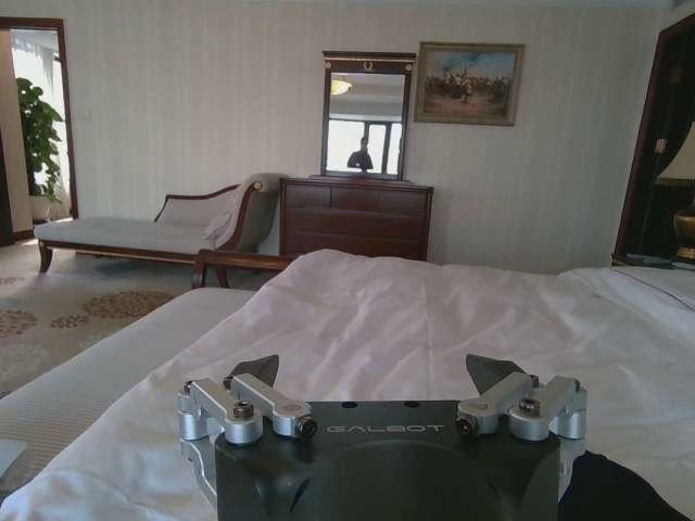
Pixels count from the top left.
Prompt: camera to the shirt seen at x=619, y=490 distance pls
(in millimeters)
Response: 521 mm

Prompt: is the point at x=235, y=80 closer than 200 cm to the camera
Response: No

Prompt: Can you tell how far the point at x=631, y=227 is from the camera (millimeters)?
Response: 3279 mm

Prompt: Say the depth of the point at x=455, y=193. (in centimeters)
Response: 353.9 cm

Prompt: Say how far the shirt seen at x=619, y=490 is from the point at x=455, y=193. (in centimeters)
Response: 318.8 cm

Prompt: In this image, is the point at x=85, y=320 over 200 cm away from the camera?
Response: Yes

